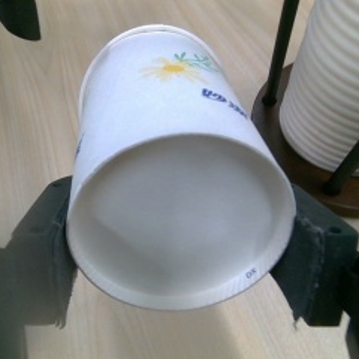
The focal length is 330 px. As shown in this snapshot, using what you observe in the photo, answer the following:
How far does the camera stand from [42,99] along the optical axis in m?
0.242

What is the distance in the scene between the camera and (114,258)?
0.070 m

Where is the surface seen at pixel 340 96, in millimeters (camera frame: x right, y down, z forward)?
(65, -34, 142)

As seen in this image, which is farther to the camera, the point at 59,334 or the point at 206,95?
the point at 59,334

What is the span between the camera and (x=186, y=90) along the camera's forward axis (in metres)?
0.070

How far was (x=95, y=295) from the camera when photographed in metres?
0.175

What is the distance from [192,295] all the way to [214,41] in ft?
0.706

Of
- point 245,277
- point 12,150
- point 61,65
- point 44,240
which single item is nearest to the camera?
point 44,240

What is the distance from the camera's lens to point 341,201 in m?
0.176

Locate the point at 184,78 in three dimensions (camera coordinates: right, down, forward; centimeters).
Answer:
(0.1, -2.3, 7.6)

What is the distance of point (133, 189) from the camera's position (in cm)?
6.2

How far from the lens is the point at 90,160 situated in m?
0.060

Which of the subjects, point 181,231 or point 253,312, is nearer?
point 181,231

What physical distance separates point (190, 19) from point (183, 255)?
0.238 metres

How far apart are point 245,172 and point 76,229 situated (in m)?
0.035

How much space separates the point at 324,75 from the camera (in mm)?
144

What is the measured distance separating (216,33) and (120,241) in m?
0.226
